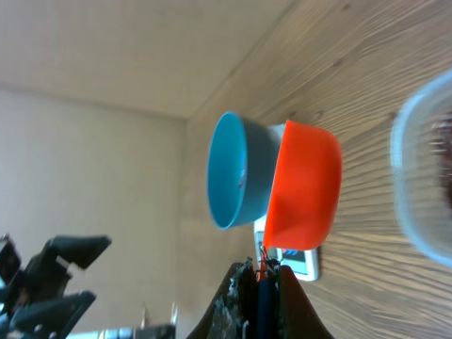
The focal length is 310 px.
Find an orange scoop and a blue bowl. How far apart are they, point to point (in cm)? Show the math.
Orange scoop: pixel (307, 179), depth ~ 13.0 cm
Blue bowl: pixel (249, 169), depth ~ 36.4 cm
Gap in the image plane ~ 4.1 cm
Depth gap = 36.4 - 13.0 = 23.4 cm
Straight-line distance = sqrt(gap in the image plane**2 + depth gap**2) = sqrt(4.1**2 + 23.4**2) = 23.8 cm
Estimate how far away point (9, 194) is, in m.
0.90
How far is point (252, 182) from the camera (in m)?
0.37
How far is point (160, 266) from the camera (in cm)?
110.0
